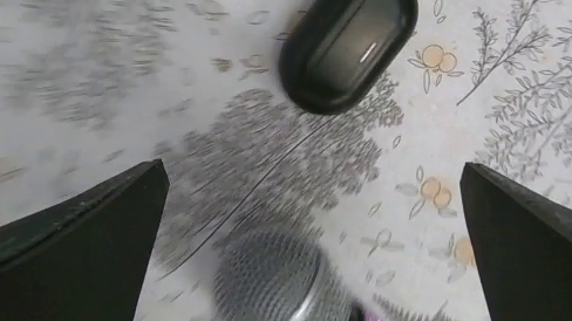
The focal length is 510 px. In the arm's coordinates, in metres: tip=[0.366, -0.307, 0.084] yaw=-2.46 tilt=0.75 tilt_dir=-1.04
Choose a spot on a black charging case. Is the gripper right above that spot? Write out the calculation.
Black charging case: at (352, 32)
Going straight down, the gripper lands at: (291, 132)
Offset right in the image ≈ 0.021 m
Offset up in the image ≈ 0.043 m
Image right, in the arm's axes = (cos(yaw), sin(yaw)) = (cos(-2.46), sin(-2.46)) = (-0.777, -0.630)
Image up, in the arm's axes = (-sin(yaw), cos(yaw)) = (0.630, -0.777)
Move = offset right * image right + offset up * image up = 0.021 * (-0.777, -0.630) + 0.043 * (0.630, -0.777) = (0.011, -0.047) m
Goal = tip + move = (0.366, -0.307) + (0.011, -0.047) = (0.377, -0.354) m
Length of the move = sqrt(0.011^2 + (-0.047)^2) = 0.048 m
Lined up (within 0.02 m)? 0.048 >= 0.02, so no
